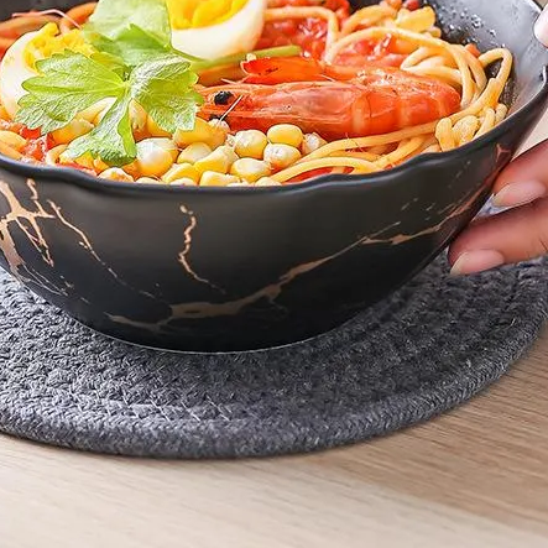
What's the 3D distance the gray woven trivet at (179, 392) to the parsley sprig at (115, 76) in millimeters?
Around 89 mm
Width across the parsley sprig, please. I need it in millimeters.
Around 50 mm
